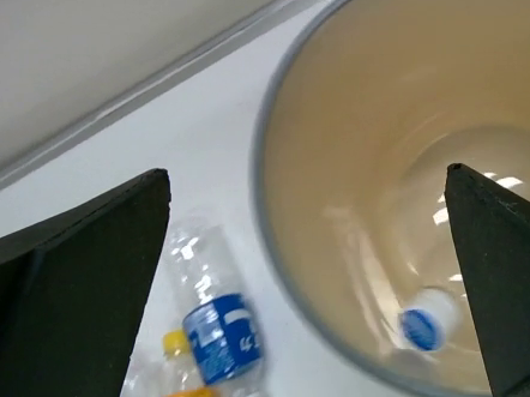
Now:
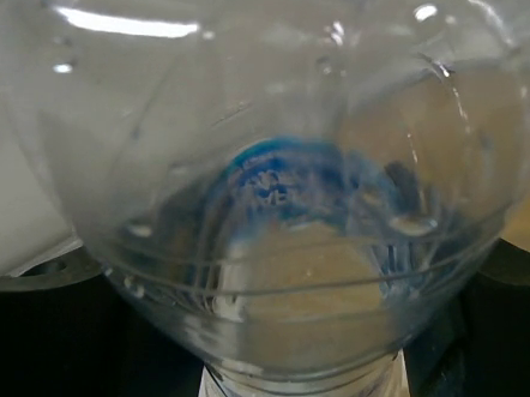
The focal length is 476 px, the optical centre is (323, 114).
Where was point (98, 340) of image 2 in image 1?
on the gripper
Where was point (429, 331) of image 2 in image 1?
on the gripper
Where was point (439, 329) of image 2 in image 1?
on the gripper
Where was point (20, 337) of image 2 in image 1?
on the gripper
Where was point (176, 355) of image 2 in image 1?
on the gripper
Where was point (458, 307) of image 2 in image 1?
on the gripper
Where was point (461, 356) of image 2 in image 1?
on the gripper
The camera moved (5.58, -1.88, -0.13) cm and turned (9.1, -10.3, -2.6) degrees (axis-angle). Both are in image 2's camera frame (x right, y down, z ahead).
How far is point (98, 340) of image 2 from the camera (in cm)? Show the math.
Same point in image 1: it moves with the camera, so can't triangulate
Depth by eye ~ 6.2 cm
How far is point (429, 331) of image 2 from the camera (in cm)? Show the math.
Same point in image 1: it moves with the camera, so can't triangulate
Depth by eye ~ 9.0 cm
